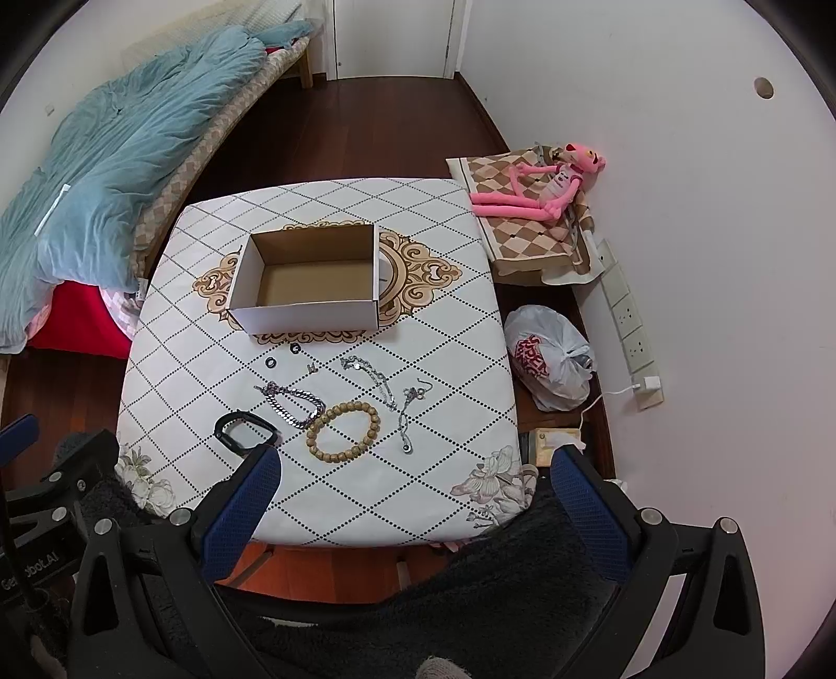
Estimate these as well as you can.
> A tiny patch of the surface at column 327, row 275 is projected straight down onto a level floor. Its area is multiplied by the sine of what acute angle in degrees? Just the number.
88
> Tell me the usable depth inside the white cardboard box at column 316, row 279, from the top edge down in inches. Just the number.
3
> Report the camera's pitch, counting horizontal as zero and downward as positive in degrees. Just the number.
64
